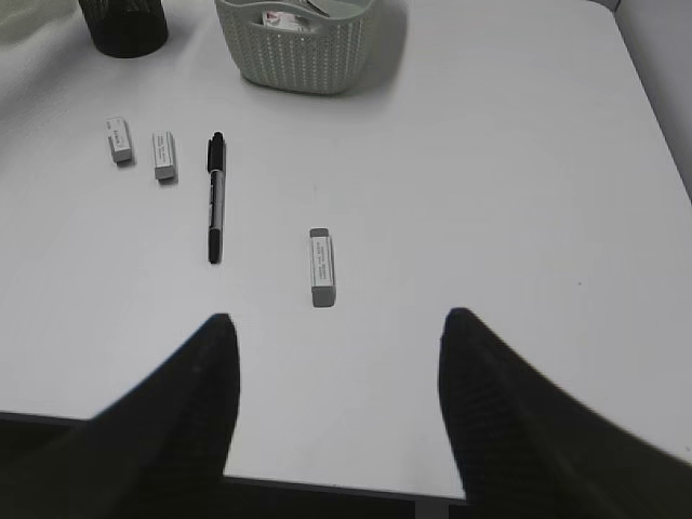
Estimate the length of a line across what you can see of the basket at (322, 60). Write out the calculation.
Actual size ~ 13.5 cm
Edges: (228, 47), (372, 47)
Apparent size = 372 - 228 = 144 px
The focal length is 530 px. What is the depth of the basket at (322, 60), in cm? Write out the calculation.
Depth = focal length * actual size / apparent size = 530 * 13.5 / 144 = 49.7 cm
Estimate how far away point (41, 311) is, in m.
0.373
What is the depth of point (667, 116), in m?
0.525
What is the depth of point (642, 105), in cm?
52.8
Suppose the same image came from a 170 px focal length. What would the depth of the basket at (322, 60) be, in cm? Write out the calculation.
Depth = focal length * actual size / apparent size = 170 * 13.5 / 144 = 15.9 cm
